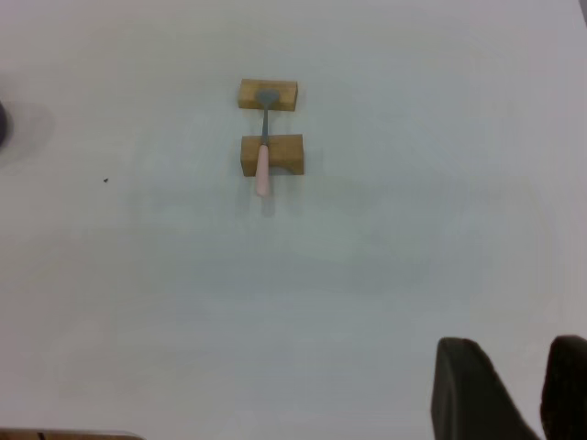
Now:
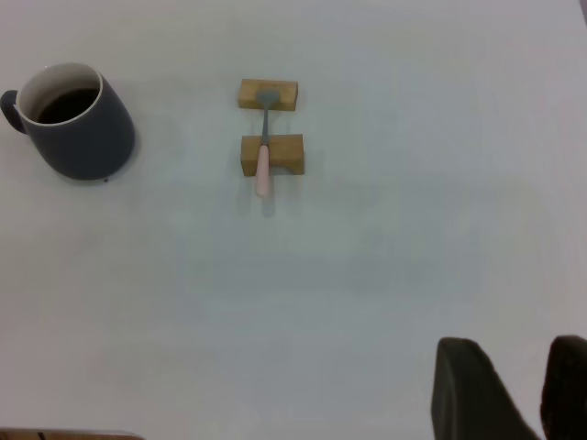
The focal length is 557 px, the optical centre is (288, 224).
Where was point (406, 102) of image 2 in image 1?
[406, 102]
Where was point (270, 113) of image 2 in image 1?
[269, 113]
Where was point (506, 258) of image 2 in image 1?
[506, 258]
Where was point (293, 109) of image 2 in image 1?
[292, 109]
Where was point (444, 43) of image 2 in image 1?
[443, 43]
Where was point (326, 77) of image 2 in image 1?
[326, 77]
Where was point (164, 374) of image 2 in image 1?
[164, 374]
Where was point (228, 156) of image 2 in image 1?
[228, 156]
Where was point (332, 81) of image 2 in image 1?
[331, 81]
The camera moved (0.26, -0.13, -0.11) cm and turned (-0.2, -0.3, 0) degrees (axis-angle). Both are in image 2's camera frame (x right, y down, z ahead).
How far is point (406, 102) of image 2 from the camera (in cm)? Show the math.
Same point in image 1: (406, 102)
Lens distortion: small
Without the rotation = (406, 102) rotated by (0.2, 0.3, 0) degrees = (409, 100)
Shift in x = 409 − 406 = 3 px, too small to triangulate
Depth by eye ≈ 58.9 cm
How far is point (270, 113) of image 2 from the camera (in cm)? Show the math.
Same point in image 1: (269, 113)
Lens distortion: small
Without the rotation = (269, 113) rotated by (0.2, 0.3, 0) degrees = (272, 111)
Shift in x = 272 − 270 = 2 px, too small to triangulate
Depth by eye ≈ 59.0 cm
